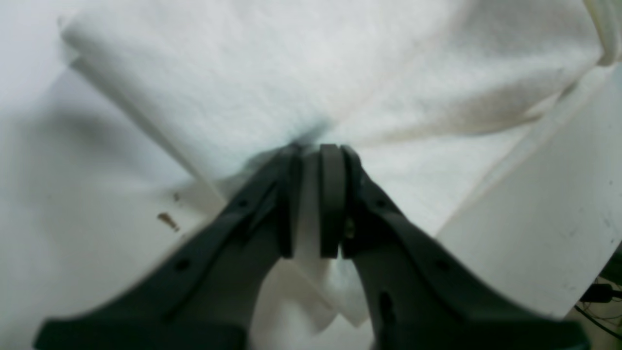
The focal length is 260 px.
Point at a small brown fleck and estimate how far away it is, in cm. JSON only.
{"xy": [165, 218], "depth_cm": 11.6}
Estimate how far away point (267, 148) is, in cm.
11.2
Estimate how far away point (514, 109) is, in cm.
13.4
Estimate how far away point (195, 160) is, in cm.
10.6
